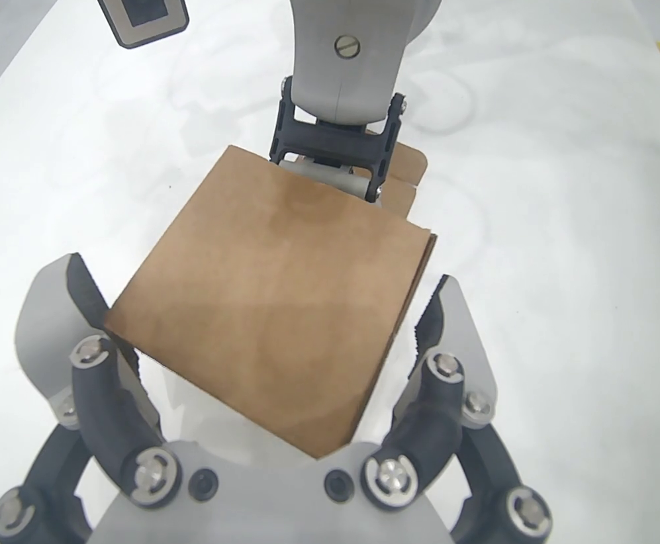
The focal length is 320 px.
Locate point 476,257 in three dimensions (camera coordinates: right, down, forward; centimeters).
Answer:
(8.6, -0.9, 20.2)

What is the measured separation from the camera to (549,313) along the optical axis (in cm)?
19.6

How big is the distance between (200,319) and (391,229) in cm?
6.8

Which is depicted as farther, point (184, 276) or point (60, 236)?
point (60, 236)

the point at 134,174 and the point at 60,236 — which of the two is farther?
the point at 134,174

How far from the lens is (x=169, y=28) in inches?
4.83

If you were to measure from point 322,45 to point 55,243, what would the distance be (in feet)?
0.637

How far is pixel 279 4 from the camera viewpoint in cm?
26.9

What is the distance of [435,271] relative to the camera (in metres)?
0.196

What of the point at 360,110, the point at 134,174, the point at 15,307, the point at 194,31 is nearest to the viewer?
the point at 360,110

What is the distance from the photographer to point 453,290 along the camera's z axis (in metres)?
0.116

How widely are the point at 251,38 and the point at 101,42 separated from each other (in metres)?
0.135

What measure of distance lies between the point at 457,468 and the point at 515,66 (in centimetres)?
29.5

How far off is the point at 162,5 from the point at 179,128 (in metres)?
0.106

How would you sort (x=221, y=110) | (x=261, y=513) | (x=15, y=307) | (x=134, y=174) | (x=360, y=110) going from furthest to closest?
1. (x=221, y=110)
2. (x=134, y=174)
3. (x=15, y=307)
4. (x=360, y=110)
5. (x=261, y=513)

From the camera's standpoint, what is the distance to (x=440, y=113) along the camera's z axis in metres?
0.240

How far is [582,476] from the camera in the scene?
16.7 cm

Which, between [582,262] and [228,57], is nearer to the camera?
[582,262]

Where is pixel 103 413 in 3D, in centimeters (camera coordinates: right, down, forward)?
(-4.6, 2.9, 5.7)

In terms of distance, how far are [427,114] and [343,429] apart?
0.228 meters

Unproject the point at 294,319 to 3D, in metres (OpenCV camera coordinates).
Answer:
(-0.011, 0.014, 0.094)

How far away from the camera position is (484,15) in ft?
0.946

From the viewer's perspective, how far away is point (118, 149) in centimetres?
20.0
